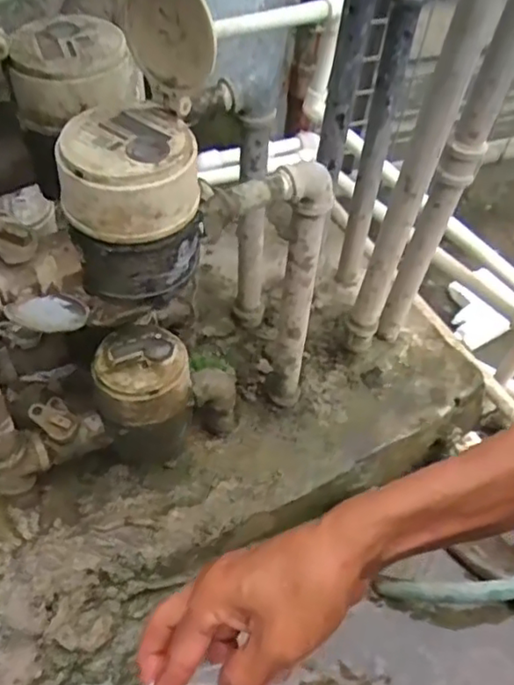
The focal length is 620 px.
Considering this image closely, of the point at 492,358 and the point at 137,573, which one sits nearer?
the point at 137,573

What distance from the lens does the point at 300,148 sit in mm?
920

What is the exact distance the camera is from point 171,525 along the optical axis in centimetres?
60.1

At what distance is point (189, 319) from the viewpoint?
0.664 meters

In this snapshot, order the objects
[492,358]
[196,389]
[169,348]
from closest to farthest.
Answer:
[169,348]
[196,389]
[492,358]

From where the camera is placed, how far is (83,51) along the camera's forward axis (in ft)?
1.275

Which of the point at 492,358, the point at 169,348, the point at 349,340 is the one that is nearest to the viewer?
the point at 169,348

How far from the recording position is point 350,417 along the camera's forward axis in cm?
69.7

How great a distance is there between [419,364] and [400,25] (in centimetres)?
37.2

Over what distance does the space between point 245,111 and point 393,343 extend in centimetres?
35.1

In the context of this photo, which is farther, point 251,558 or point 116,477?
point 116,477

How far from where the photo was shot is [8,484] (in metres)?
0.538

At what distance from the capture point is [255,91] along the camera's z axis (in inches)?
19.73

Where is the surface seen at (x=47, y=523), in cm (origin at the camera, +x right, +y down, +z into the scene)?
(-19.9, 17.2, 59.2)

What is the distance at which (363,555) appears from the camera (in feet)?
1.082

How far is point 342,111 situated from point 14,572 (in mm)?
517

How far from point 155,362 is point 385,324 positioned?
1.019 ft

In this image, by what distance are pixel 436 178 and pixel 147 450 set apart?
0.389 m

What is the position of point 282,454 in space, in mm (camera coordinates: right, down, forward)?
(27, 118, 663)

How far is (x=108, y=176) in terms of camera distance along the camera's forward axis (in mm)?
333

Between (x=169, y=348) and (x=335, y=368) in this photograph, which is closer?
(x=169, y=348)

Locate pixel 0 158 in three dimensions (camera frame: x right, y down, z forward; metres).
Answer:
(-0.174, -0.124, 0.415)

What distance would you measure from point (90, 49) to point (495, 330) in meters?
0.827
